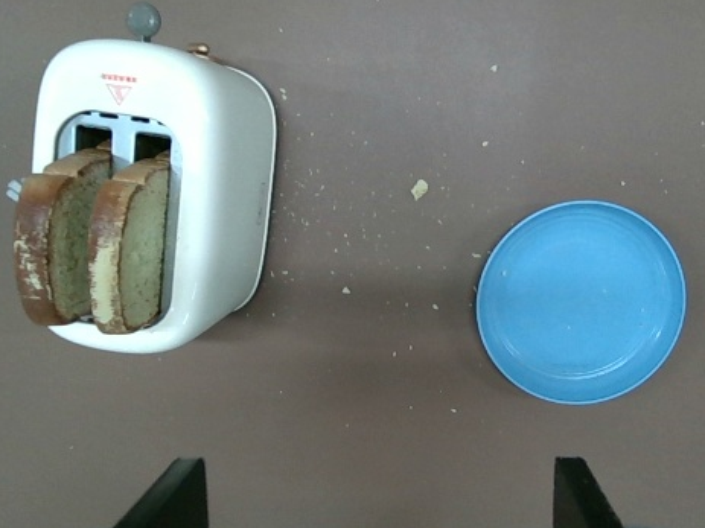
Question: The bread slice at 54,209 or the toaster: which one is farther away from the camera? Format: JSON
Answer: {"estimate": "toaster"}

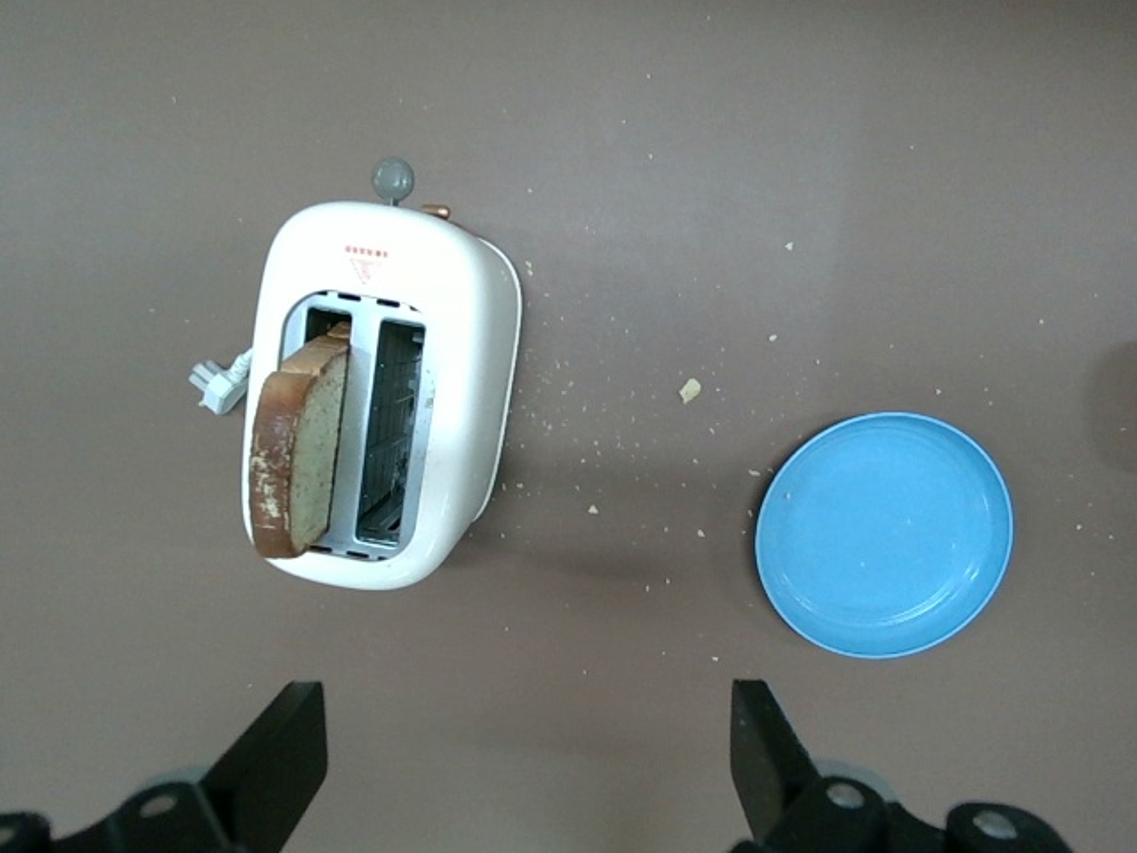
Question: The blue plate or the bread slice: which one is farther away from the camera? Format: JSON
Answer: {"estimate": "blue plate"}

